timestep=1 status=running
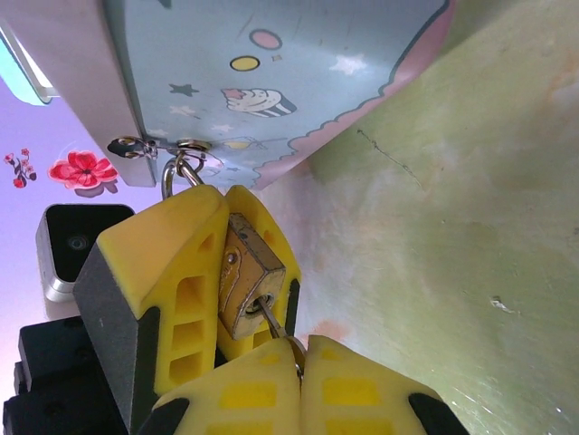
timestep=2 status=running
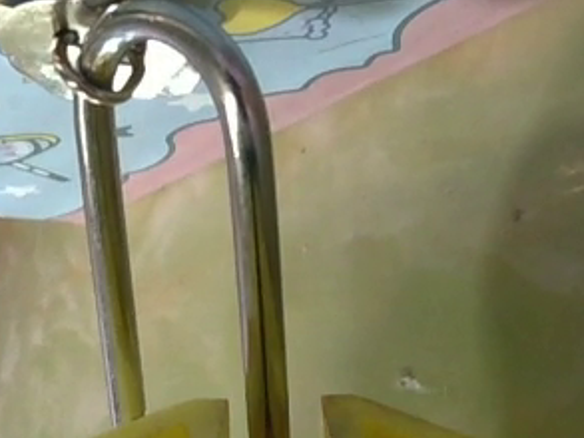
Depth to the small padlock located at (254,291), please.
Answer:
85 millimetres
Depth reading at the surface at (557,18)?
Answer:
89 millimetres
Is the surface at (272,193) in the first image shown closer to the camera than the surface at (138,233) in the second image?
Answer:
no
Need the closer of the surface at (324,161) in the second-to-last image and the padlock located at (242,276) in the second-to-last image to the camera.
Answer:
the padlock located at (242,276) in the second-to-last image
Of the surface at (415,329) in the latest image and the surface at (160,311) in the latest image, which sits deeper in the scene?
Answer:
the surface at (160,311) in the latest image
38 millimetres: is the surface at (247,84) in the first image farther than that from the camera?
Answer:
yes
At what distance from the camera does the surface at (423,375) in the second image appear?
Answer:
101 millimetres
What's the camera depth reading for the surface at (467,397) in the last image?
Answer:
96 millimetres
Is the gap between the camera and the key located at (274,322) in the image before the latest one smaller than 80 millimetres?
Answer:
no
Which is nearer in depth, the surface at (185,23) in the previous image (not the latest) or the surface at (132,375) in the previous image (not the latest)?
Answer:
the surface at (185,23) in the previous image (not the latest)
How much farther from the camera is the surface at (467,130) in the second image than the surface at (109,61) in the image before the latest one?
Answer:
25 millimetres
